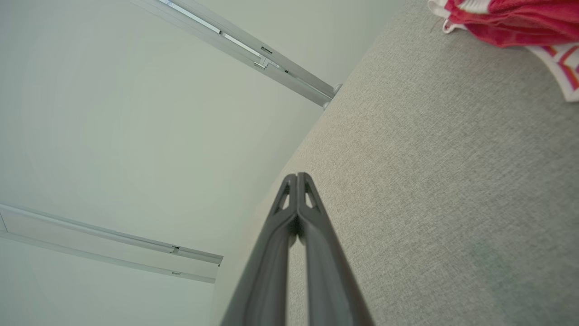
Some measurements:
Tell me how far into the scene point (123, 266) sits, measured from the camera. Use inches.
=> Roughly 34.8 inches from the viewpoint.
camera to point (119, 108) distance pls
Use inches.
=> Somewhere near 26.9 inches.
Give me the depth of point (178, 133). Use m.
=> 0.744 metres.
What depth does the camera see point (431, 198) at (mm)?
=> Somewhere near 160 millimetres.
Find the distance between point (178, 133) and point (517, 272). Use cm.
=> Close to 81.6 centimetres.
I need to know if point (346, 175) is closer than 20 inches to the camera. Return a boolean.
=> true
